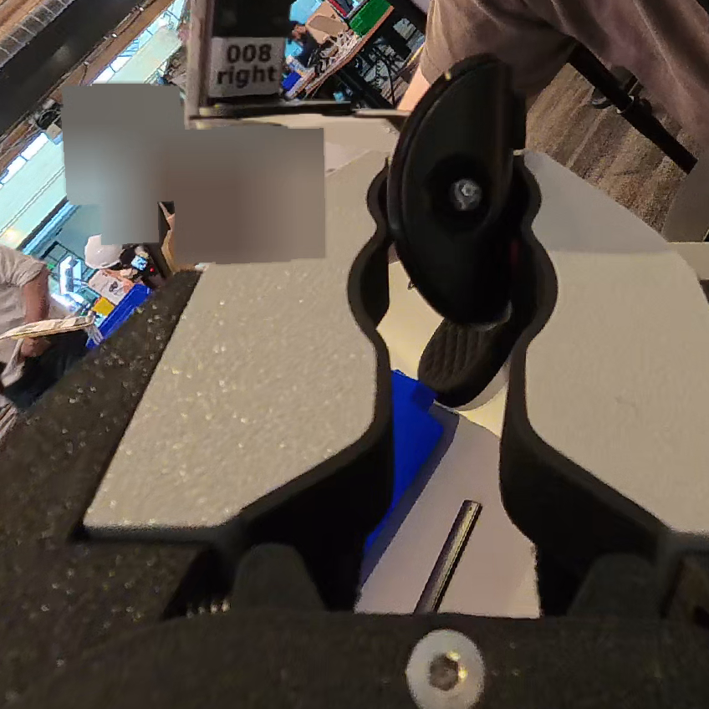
<question>Depth to pixel (x=433, y=397), please.
A: 24.4 inches B: 38.5 inches C: 95.8 inches D: 60.8 inches</question>
<answer>A</answer>
<question>What's the depth of the remote located at (x=460, y=199) in this frame?
A: 5.8 inches B: 3.9 inches C: 2.6 inches</question>
<answer>B</answer>
<question>How far is pixel (x=599, y=602) from me, looking through this camera?
A: 3.4 inches B: 2.4 inches</question>
<answer>B</answer>
<question>Looking at this photo, what's the depth of pixel (x=225, y=426)?
A: 3.1 inches B: 10.3 inches C: 5.6 inches</question>
<answer>A</answer>
<question>Along the viewing direction, how far away is pixel (x=260, y=436)?
A: 3.0 inches B: 0.9 inches C: 0.5 inches D: 1.7 inches</question>
<answer>A</answer>
<question>From this vantage point, how far off is pixel (x=276, y=604)?
A: 5.4 inches B: 2.5 inches</question>
<answer>B</answer>
